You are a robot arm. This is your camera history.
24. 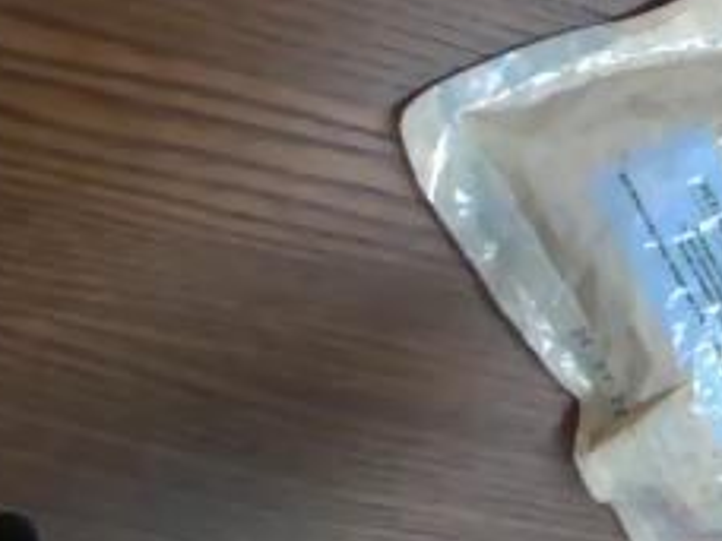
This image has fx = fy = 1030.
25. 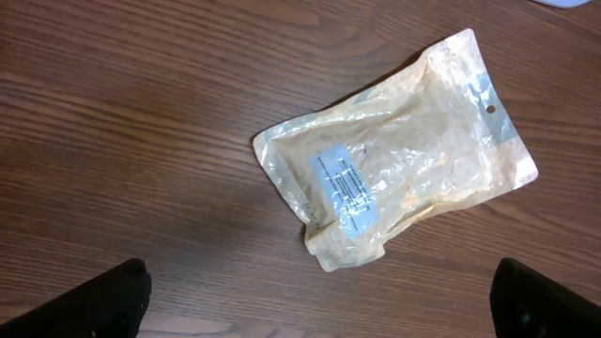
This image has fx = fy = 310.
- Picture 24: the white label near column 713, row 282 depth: 242 mm
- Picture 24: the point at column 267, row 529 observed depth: 278 mm
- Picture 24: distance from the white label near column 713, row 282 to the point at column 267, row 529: 131 mm
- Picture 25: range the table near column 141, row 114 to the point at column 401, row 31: 245 mm
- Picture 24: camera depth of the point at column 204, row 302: 271 mm
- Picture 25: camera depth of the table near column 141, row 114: 244 mm
